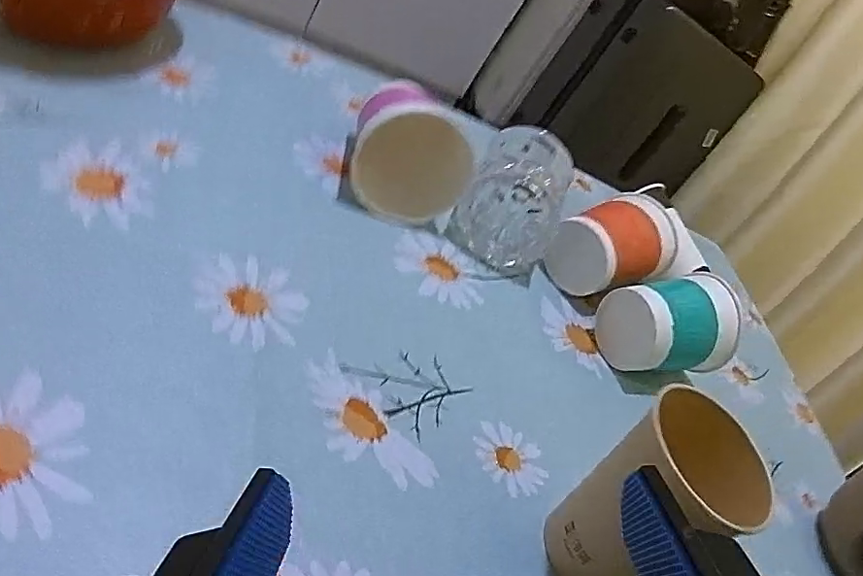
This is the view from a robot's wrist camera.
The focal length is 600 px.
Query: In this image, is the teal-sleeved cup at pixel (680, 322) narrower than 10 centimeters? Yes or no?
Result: yes
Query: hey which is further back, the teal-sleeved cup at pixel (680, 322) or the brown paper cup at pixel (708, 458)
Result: the teal-sleeved cup
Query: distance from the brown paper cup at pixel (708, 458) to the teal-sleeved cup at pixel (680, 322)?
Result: 13.8 centimeters
